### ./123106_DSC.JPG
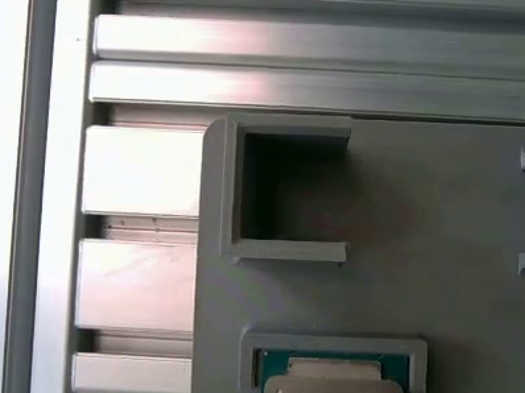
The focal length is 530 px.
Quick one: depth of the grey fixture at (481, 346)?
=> 16.4 cm
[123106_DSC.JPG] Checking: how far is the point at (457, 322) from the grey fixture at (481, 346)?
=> 1.1 cm
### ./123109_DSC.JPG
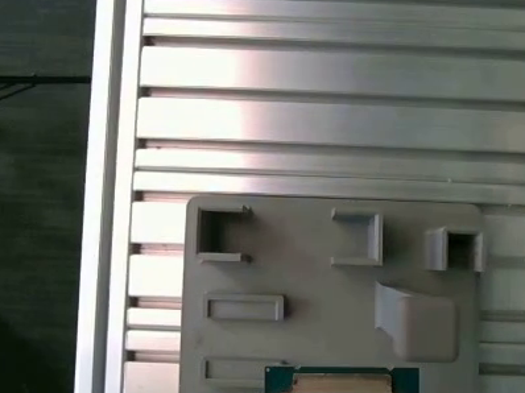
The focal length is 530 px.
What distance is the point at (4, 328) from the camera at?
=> 127.1 cm
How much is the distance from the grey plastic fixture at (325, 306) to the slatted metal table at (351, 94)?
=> 16.1 cm
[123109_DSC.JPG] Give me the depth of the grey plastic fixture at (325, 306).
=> 37.6 cm
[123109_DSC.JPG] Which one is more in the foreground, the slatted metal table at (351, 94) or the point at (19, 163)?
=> the slatted metal table at (351, 94)
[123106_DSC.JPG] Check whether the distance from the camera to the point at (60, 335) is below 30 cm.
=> yep
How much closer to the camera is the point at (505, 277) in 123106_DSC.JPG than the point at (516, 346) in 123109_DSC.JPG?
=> 20.0 cm
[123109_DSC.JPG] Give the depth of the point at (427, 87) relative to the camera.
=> 39.4 cm
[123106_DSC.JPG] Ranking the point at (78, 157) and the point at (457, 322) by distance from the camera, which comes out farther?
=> the point at (78, 157)
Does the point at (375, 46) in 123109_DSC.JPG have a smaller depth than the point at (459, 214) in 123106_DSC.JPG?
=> nope
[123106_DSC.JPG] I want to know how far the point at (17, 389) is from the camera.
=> 18.7 cm
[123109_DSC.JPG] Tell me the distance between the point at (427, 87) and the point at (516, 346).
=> 20.5 cm
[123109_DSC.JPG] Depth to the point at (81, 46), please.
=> 134.7 cm
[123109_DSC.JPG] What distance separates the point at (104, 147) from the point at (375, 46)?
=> 21.9 cm
